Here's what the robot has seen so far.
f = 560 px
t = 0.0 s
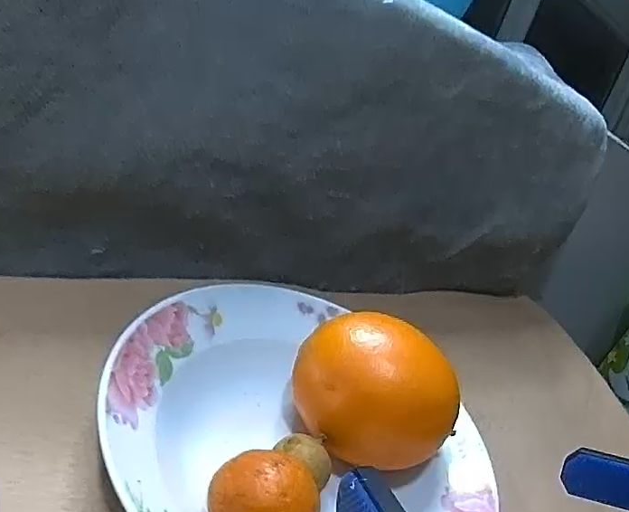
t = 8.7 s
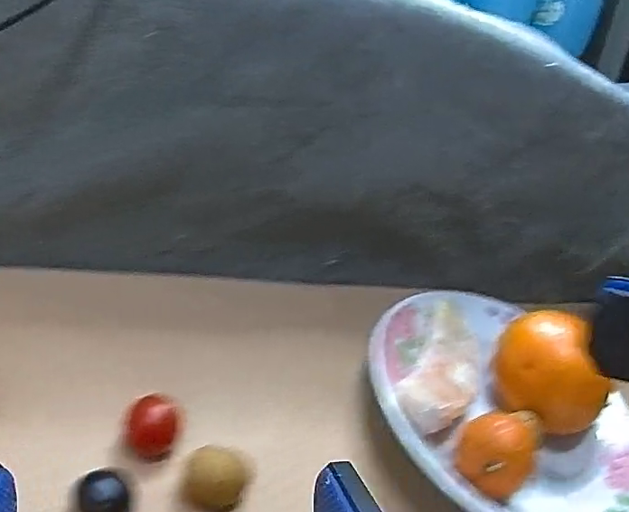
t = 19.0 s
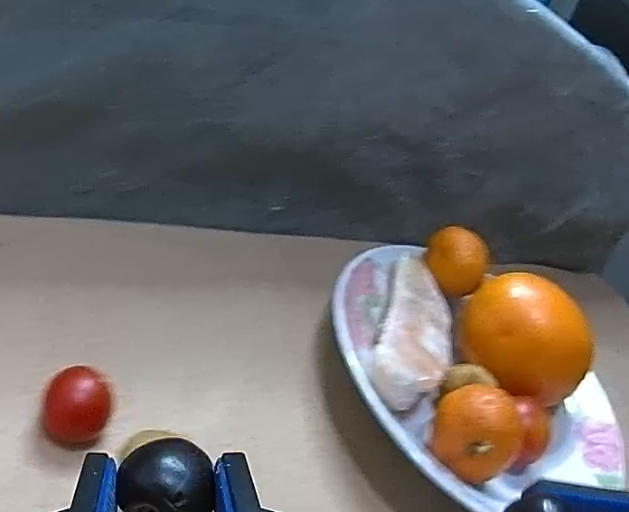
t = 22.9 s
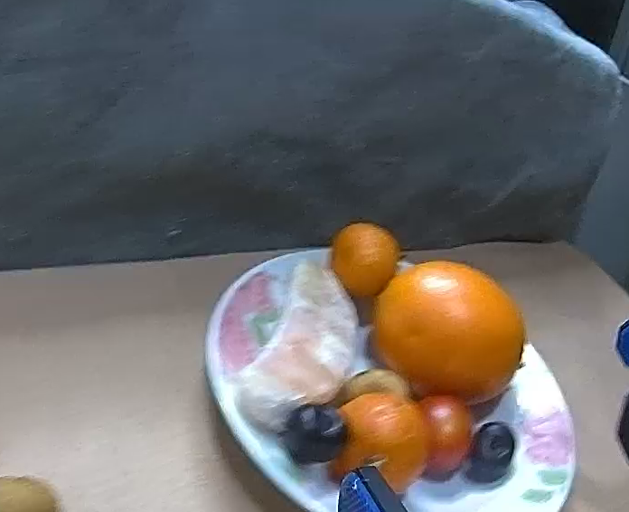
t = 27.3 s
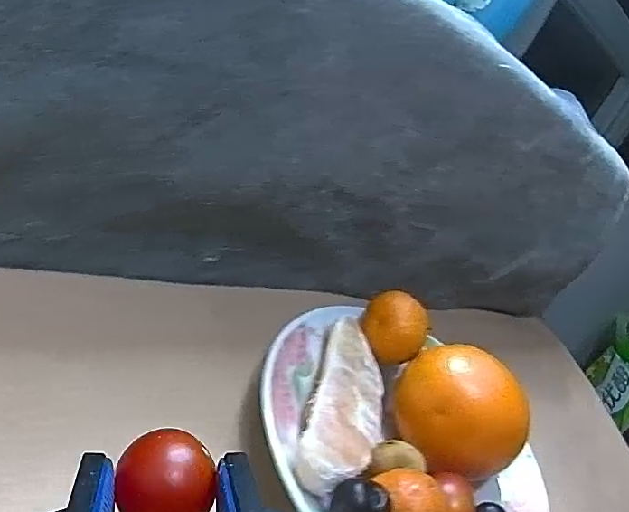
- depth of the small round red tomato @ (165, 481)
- 4.3 in.
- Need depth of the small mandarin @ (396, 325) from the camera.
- 10.9 in.
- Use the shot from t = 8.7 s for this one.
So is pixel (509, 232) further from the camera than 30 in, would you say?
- No.
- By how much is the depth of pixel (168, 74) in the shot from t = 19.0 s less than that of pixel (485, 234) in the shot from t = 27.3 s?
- 6.4 in.
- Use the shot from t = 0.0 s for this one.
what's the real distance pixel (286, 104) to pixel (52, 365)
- 6.4 in.
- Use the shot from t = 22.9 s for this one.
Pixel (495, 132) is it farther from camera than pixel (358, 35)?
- Yes.
